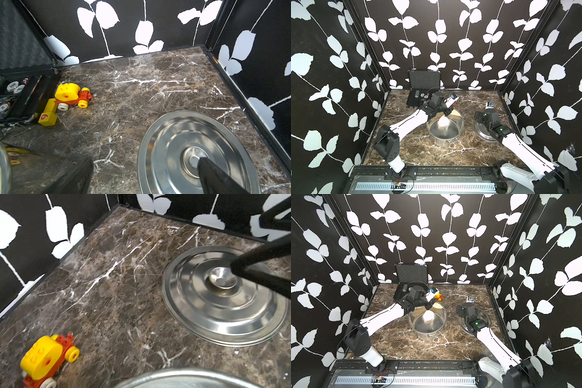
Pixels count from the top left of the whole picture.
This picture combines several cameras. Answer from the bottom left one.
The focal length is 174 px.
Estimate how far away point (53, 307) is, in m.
0.417
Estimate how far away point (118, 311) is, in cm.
39.3
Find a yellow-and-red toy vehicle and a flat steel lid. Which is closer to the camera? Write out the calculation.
Yellow-and-red toy vehicle: pixel (46, 361), depth ≈ 29.0 cm
Flat steel lid: pixel (209, 313), depth ≈ 35.8 cm
Compare the depths: 29.0 < 35.8
Closer: yellow-and-red toy vehicle
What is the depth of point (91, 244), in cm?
53.0
